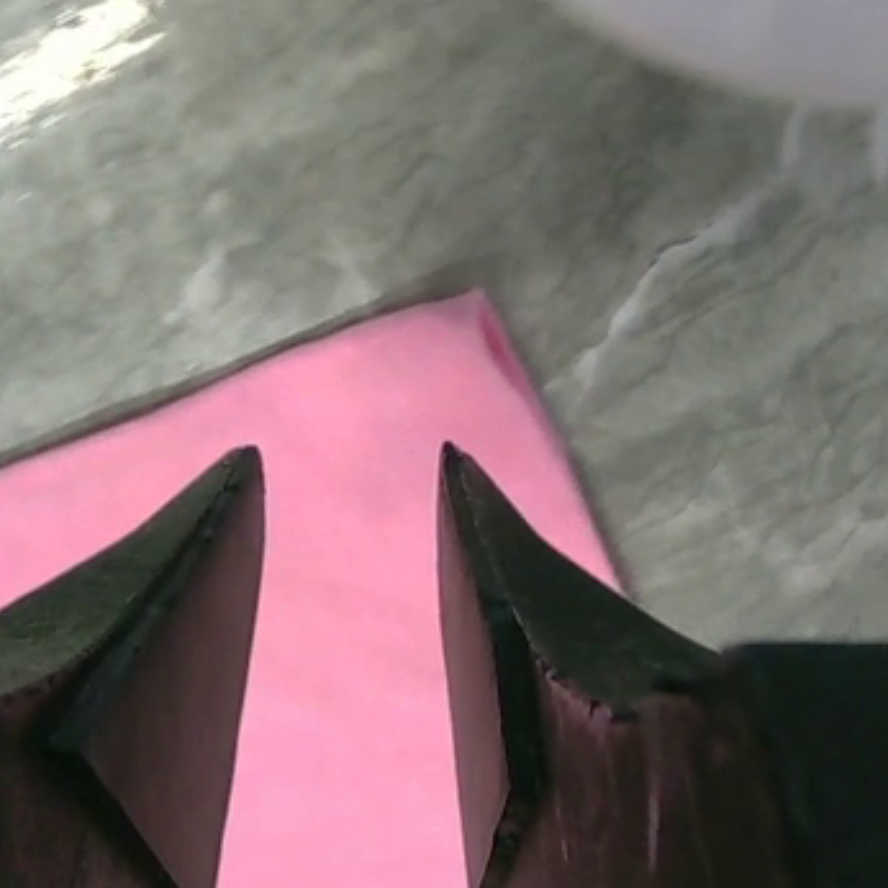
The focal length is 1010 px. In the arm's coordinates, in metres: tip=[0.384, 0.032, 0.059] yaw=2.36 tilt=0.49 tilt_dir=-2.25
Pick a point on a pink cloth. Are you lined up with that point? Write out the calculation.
Pink cloth: at (342, 881)
Where the gripper would land: (370, 358)
Error right in the image ~ -0.008 m
Error up in the image ~ -0.141 m
Image right, in the arm's axes = (cos(yaw), sin(yaw)) = (cos(2.36), sin(2.36)) = (-0.710, 0.704)
Image up, in the arm's axes = (-sin(yaw), cos(yaw)) = (-0.704, -0.710)
Move = error right * image right + error up * image up = -0.008 * (-0.710, 0.704) + (-0.141) * (-0.704, -0.710) = (0.105, 0.094) m
Goal = tip + move = (0.384, 0.032) + (0.105, 0.094) = (0.489, 0.126) m
Length of the move = sqrt(0.105**2 + 0.094**2) = 0.141 m
Lined up (within 0.02 m)? 0.141 >= 0.02, so no
